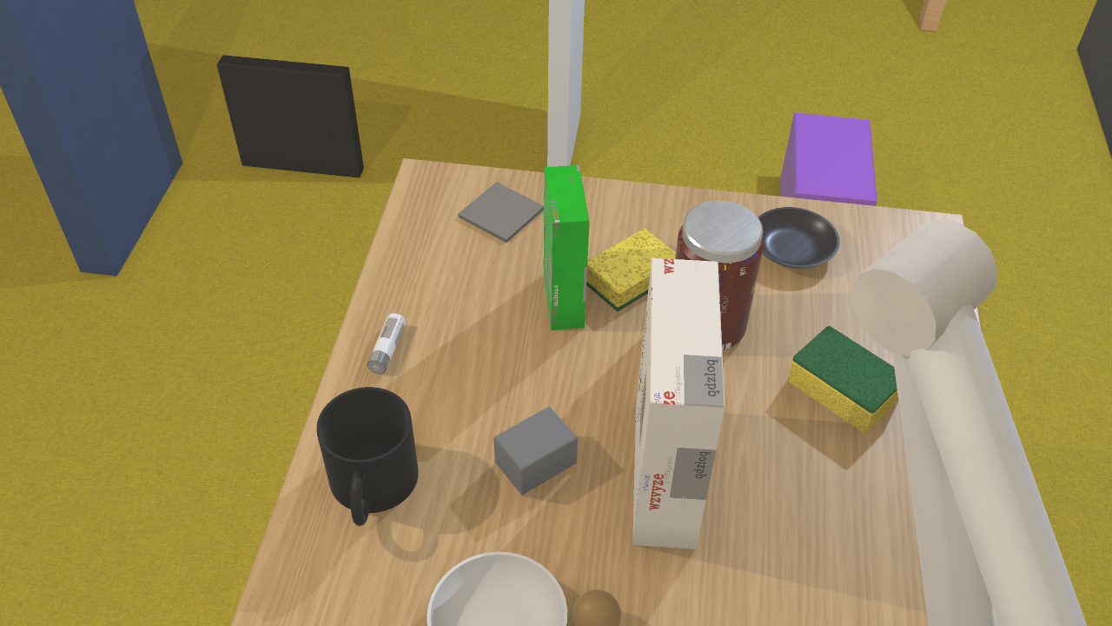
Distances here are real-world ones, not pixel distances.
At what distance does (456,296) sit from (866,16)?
246.6 cm

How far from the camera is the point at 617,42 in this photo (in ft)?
10.477

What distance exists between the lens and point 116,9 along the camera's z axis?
2.383 metres

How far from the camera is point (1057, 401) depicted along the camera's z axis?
90.88 inches

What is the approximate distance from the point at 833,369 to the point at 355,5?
255.2 centimetres

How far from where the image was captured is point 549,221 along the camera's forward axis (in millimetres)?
1130

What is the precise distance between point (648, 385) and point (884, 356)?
0.398 m

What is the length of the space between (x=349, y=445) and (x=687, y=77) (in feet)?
7.257

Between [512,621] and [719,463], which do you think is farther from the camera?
[719,463]

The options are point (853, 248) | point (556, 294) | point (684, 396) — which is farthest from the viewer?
point (853, 248)

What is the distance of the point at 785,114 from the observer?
2969mm

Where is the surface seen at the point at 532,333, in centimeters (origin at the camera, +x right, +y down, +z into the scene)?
(-2.5, 2.2, 120.8)

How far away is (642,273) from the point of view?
4.030 ft

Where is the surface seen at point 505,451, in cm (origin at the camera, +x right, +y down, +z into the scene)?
(-4.9, 13.2, 104.8)

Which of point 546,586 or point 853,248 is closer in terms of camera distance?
point 546,586

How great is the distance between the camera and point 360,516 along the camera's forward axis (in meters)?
0.989

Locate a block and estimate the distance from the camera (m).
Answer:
[535, 449], 1.047 m

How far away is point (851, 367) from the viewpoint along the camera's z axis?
3.702ft
